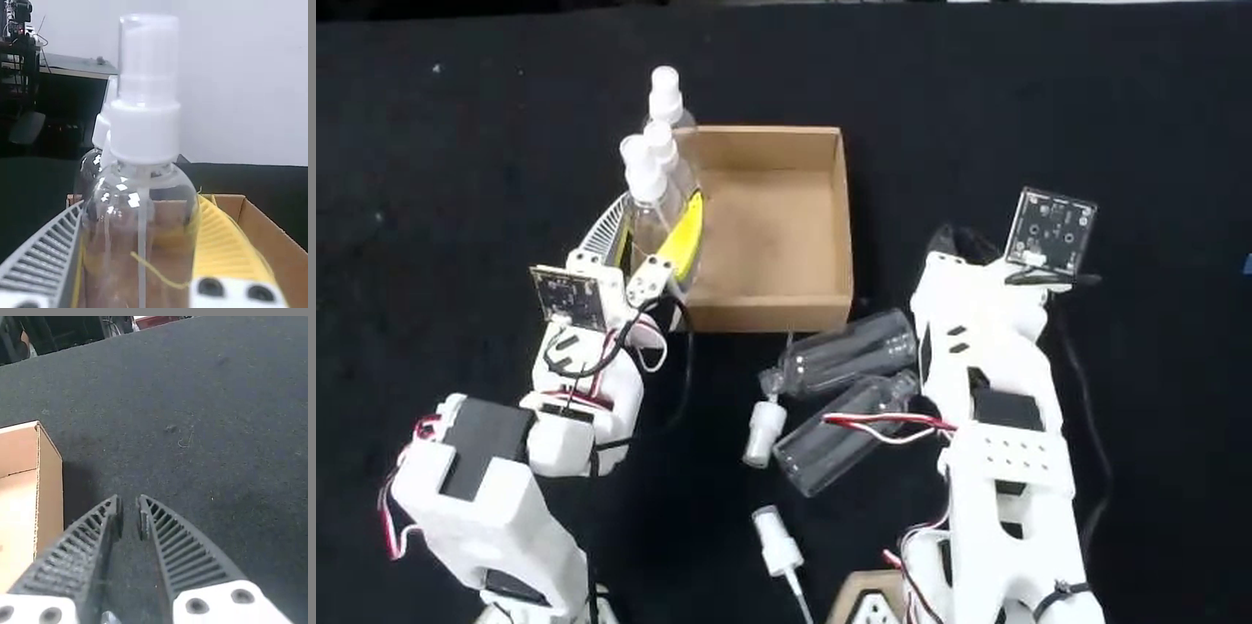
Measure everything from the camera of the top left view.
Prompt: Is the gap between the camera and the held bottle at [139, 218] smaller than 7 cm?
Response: No

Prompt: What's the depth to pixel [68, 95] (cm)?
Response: 177.0 cm

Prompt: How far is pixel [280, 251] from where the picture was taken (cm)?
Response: 23.6 cm

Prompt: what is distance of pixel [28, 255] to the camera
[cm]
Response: 8.7 cm

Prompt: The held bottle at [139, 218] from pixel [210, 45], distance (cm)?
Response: 131.6 cm

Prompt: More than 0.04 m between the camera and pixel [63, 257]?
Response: Yes

